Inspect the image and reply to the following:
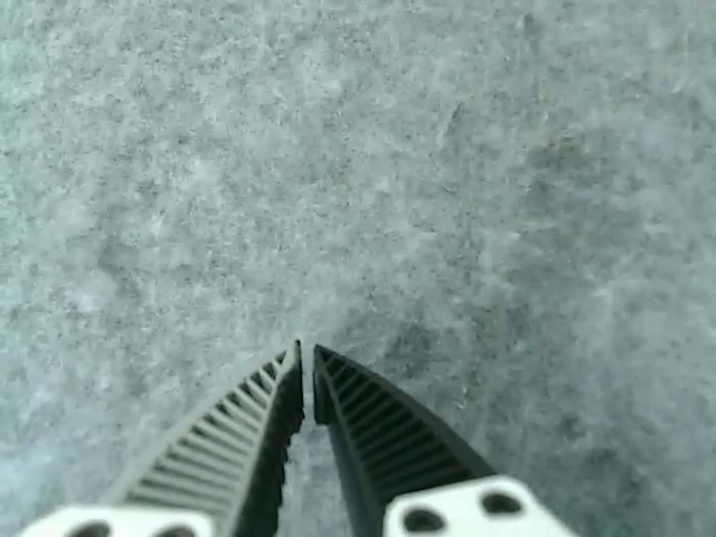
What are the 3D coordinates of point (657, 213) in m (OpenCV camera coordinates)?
(0.086, -0.017, 0.145)

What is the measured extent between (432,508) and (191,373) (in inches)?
3.73

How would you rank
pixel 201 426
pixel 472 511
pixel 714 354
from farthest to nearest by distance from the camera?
1. pixel 714 354
2. pixel 201 426
3. pixel 472 511

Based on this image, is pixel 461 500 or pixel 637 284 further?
pixel 637 284

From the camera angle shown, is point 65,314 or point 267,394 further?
point 65,314

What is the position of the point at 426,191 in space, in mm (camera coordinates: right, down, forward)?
(21, -24, 154)

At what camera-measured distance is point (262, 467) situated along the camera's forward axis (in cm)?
8.9

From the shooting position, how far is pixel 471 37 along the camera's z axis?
16.6 centimetres

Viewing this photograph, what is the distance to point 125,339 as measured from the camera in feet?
0.490

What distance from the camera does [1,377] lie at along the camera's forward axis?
0.150 m

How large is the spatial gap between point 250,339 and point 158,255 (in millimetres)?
40

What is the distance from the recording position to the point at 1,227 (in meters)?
0.163

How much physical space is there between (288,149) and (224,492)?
4.26 inches

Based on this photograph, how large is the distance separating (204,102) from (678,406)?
0.544ft

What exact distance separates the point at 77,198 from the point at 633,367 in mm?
173

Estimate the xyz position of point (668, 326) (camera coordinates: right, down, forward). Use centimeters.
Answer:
(8.4, 1.5, 13.8)

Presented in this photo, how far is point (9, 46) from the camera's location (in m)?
0.180

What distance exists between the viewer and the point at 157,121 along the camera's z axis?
6.54 inches

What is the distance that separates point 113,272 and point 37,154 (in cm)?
5.1

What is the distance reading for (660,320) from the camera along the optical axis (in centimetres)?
13.8

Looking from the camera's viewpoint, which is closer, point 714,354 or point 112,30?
point 714,354

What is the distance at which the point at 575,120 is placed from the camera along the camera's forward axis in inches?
6.08

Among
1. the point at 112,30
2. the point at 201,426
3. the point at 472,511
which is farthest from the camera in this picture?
the point at 112,30
